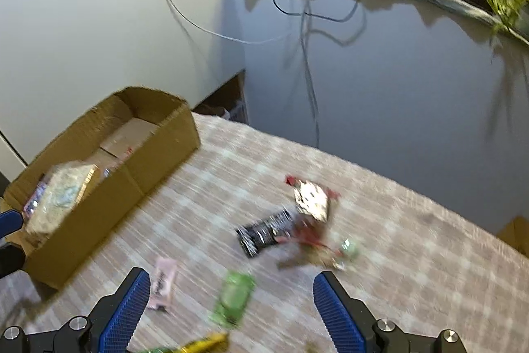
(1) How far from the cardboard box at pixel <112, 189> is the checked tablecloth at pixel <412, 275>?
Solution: Straight line: 291 mm.
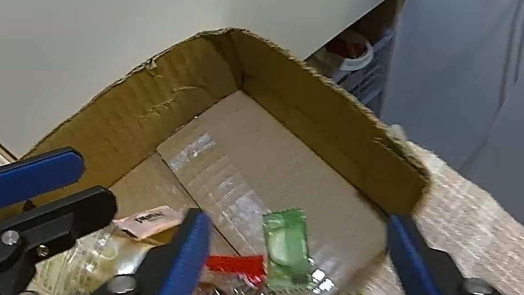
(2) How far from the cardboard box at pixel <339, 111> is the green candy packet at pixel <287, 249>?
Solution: Straight line: 78 mm.
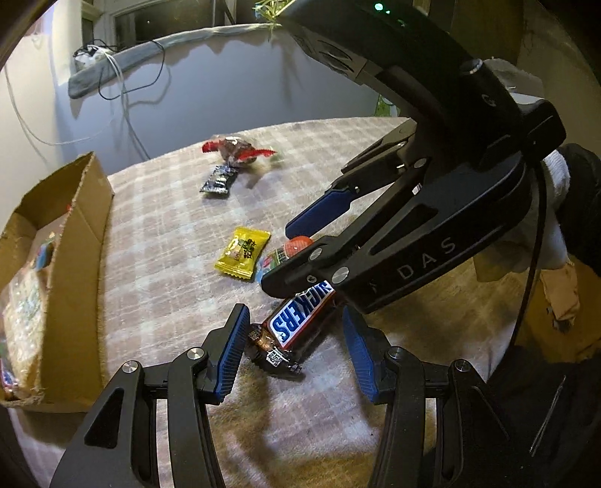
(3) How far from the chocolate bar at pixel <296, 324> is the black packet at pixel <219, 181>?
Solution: Straight line: 163 mm.
